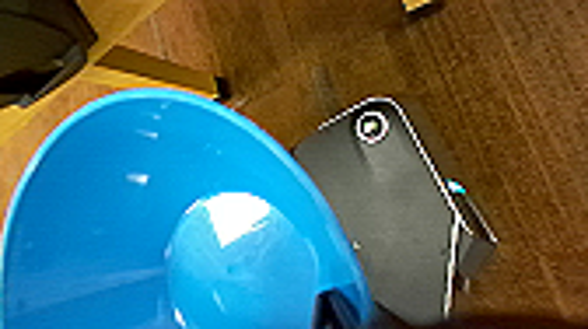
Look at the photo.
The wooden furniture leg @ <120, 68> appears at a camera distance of 29.6 inches.
